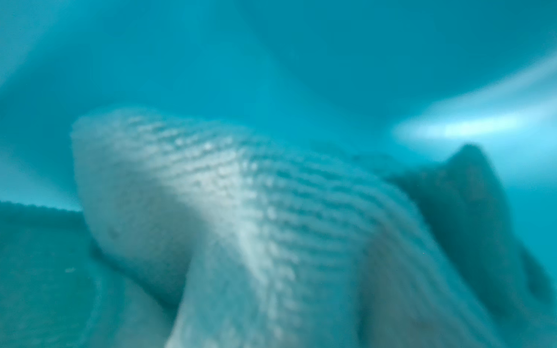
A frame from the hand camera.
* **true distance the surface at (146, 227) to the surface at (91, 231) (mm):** 16
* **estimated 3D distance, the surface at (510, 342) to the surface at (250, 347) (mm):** 72
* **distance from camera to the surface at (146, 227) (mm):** 68
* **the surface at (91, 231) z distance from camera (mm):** 71
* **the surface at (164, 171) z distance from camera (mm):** 65
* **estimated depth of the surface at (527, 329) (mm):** 70
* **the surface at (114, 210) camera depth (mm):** 68
